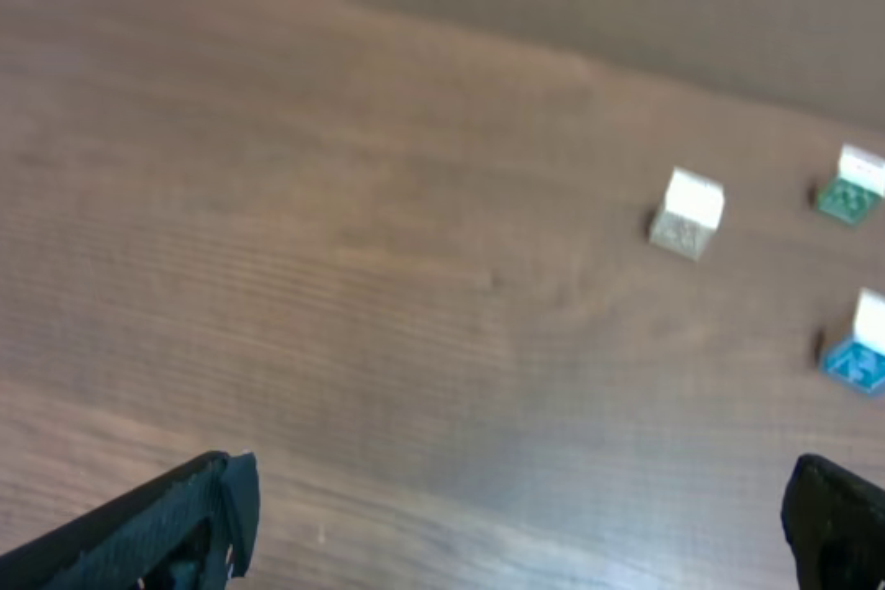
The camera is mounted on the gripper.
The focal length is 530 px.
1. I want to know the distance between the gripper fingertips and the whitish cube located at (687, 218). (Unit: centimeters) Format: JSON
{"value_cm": 25}
